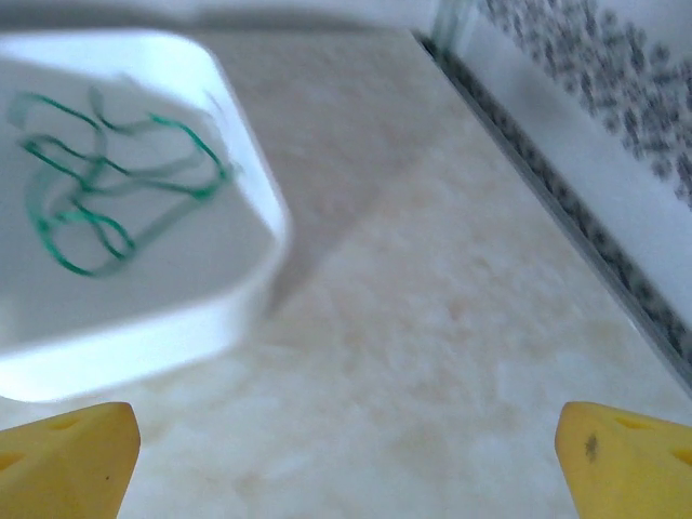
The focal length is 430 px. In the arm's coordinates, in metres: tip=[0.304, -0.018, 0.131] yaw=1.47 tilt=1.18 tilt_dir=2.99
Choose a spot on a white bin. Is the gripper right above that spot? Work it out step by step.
White bin: at (141, 335)
Where the gripper would land: below the image
Error right in the image: about -0.074 m
Error up in the image: about 0.053 m
Image right, in the arm's axes = (cos(yaw), sin(yaw)) = (cos(1.47), sin(1.47)) = (0.101, 0.995)
Image up, in the arm's axes = (-sin(yaw), cos(yaw)) = (-0.995, 0.101)
Move = error right * image right + error up * image up = -0.074 * (0.101, 0.995) + 0.053 * (-0.995, 0.101) = (-0.060, -0.068) m
Goal = tip + move = (0.304, -0.018) + (-0.060, -0.068) = (0.244, -0.086) m
Distance to move = sqrt((-0.060)^2 + (-0.068)^2) = 0.091 m
Lined up (within 0.02 m)? 0.091 >= 0.02, so no
